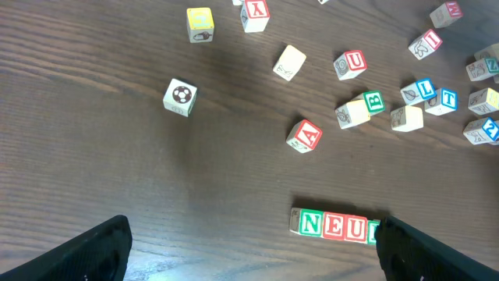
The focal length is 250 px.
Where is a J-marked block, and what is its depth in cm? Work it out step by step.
Position in the image: (286, 67)
Opposite edges: (281, 75), (298, 50)
Apparent size = sqrt((298 - 281)**2 + (75 - 50)**2) = 30 px
Actual size ~ 3.9 cm
Depth = focal length * actual size / apparent size = 250 * 3.9 / 30 = 32.5 cm
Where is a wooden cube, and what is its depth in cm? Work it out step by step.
Position in the image: (425, 45)
Opposite edges: (419, 37), (432, 52)
Apparent size = sqrt((432 - 419)**2 + (52 - 37)**2) = 20 px
Actual size ~ 3.3 cm
Depth = focal length * actual size / apparent size = 250 * 3.3 / 20 = 41.2 cm
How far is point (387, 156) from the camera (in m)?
0.37
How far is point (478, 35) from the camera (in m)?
0.48
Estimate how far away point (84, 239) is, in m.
0.07
